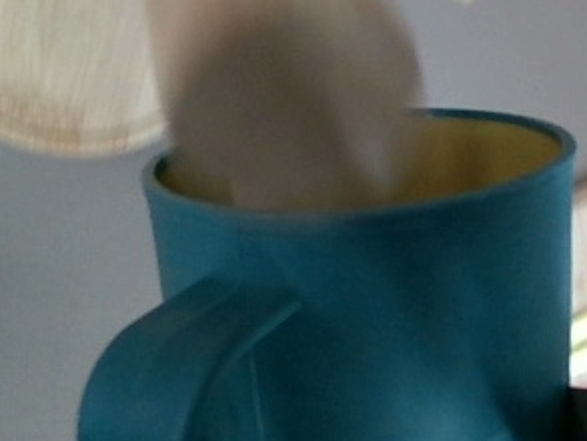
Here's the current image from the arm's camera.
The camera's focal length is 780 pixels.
- relative depth the point at (517, 161) wrt the cup @ (357, 339) (millimeters): 36
- distance from camera to the point at (505, 379) (millimeters): 121
- range the cup @ (357, 339) to the point at (417, 131) (millimeters): 61
- estimated depth of the point at (417, 131) (millimeters): 159
- dist the point at (325, 137) to the point at (505, 379) (millimeters): 52
- straight-line distance the point at (517, 161) to the point at (121, 49) (millimeters): 252
- nearer to lens (the point at (121, 49) / the point at (325, 137)): point at (325, 137)
- farther from viewpoint the point at (357, 121) vs the point at (539, 57): point at (539, 57)
